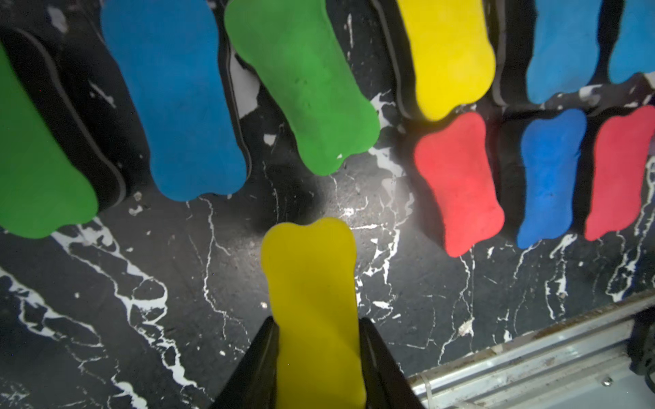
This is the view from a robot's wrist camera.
real distance the surface at (474, 368) to the green eraser @ (305, 88): 10 inches
closer: the red eraser @ (457, 183) or the yellow eraser @ (312, 279): the yellow eraser
the surface at (524, 16) depth (from camera): 4 inches
distance the yellow eraser @ (312, 279) to the red eraser @ (457, 183): 3 inches
spatial distance the surface at (399, 90) to the surface at (287, 383): 5 inches
